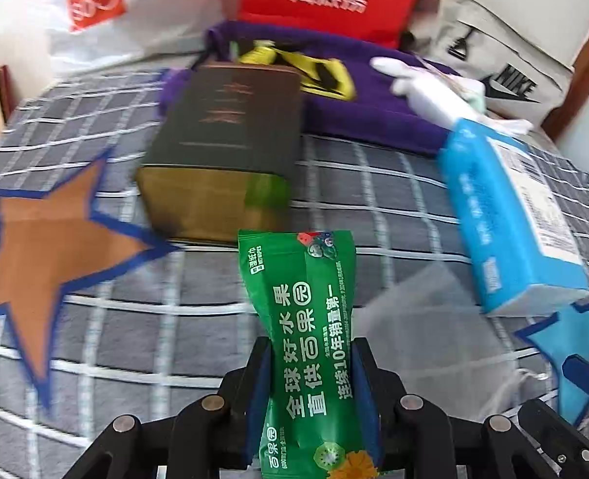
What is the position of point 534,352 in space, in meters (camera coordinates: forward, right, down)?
(0.156, 0.177, 0.079)

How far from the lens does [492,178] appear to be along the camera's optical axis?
17.3 centimetres

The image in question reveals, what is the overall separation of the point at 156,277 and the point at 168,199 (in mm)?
45

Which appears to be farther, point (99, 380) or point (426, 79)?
point (426, 79)

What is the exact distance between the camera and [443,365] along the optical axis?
148 millimetres

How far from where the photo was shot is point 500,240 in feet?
0.527

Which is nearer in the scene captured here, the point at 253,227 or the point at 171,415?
the point at 171,415

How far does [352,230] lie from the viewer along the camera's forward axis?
0.630ft

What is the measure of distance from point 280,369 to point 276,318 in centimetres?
2.1

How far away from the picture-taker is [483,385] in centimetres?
14.1

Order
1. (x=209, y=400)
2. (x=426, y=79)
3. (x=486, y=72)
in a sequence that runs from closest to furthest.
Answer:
(x=209, y=400)
(x=426, y=79)
(x=486, y=72)

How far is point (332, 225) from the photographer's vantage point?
192 mm

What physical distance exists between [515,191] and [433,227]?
6.9cm

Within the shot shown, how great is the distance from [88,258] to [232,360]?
11.0 cm

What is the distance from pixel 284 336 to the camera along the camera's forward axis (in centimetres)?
11.5

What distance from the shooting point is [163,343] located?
0.135 metres

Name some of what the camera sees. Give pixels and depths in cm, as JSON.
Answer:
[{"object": "grey checked bed", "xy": [169, 321], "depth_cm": 14.2}, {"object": "green foil wet-wipe packet", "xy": [308, 350], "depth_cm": 11.2}]

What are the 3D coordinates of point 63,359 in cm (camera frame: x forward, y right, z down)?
(11.7, -12.7, 6.0)
